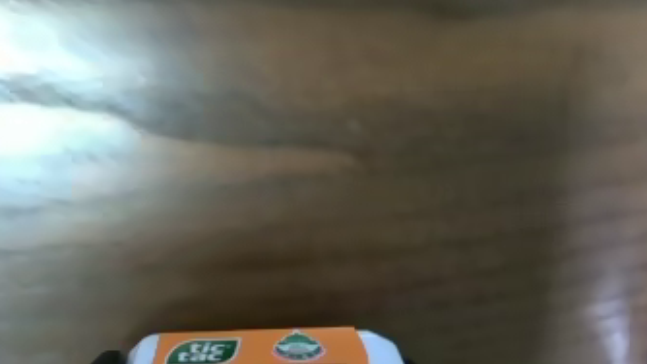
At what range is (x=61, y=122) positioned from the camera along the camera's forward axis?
0.10m

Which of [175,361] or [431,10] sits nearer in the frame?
[175,361]

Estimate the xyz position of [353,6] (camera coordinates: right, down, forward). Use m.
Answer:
(0.005, -0.029, 0.105)

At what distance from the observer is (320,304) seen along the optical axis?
0.12m

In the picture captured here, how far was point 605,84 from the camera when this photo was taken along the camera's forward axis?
4.60 inches

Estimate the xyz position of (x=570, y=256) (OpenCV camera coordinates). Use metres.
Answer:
(0.045, 0.014, 0.122)

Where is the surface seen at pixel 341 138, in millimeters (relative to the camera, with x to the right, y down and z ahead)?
(3, -8, 109)

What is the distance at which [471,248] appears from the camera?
118 millimetres

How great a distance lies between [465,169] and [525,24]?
0.088ft

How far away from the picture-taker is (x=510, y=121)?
0.376 feet

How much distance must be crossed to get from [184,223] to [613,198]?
0.08m

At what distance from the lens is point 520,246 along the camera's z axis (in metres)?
0.12

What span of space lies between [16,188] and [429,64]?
73mm

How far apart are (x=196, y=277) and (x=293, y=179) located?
0.02m

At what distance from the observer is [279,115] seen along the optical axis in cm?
10.6

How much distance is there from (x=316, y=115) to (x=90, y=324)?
5.4cm

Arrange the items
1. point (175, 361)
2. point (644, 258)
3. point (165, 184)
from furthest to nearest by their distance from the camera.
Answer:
point (644, 258), point (165, 184), point (175, 361)

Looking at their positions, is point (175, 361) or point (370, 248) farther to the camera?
point (370, 248)

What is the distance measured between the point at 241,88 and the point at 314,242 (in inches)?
1.19

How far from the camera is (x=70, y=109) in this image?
9.9cm

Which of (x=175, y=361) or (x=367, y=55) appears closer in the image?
(x=175, y=361)

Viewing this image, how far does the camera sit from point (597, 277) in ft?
0.41

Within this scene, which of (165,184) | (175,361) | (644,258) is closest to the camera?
(175,361)
